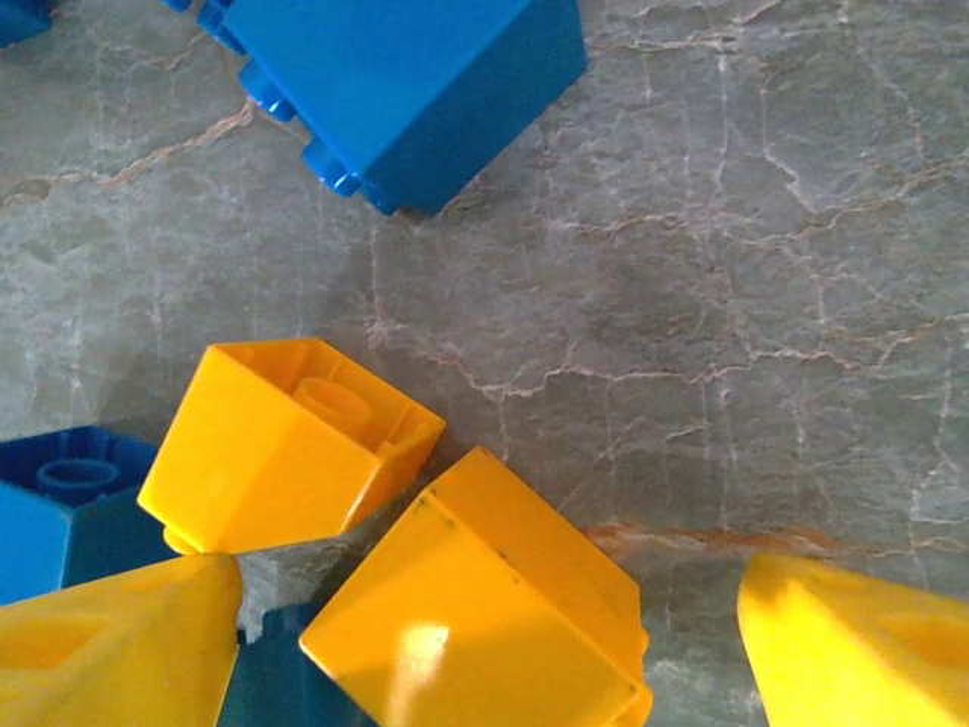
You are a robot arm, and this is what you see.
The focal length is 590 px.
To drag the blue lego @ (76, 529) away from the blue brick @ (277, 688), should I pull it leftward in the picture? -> yes
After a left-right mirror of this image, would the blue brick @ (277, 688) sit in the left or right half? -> right
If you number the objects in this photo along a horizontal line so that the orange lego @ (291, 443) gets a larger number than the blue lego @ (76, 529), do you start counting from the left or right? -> left
